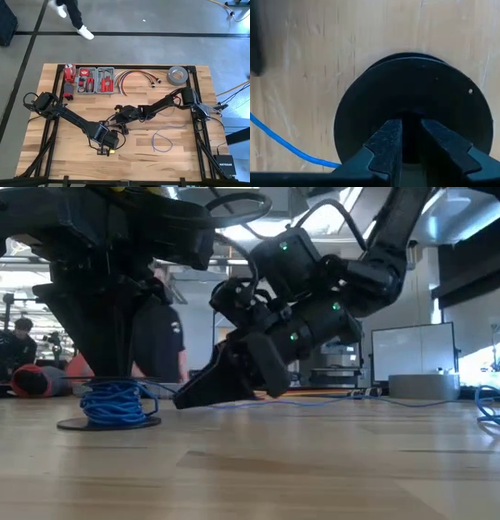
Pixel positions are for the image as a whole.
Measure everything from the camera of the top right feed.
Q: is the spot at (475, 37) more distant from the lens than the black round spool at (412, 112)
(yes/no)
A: Yes.
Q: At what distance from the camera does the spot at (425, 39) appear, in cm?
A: Close to 12.6 cm.
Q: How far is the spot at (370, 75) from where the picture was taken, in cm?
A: Around 10.3 cm.
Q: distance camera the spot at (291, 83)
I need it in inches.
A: Approximately 5.5 in.
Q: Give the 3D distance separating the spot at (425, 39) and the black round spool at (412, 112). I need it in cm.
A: ~4.5 cm
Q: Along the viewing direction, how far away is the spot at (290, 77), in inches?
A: The depth is 5.4 in.
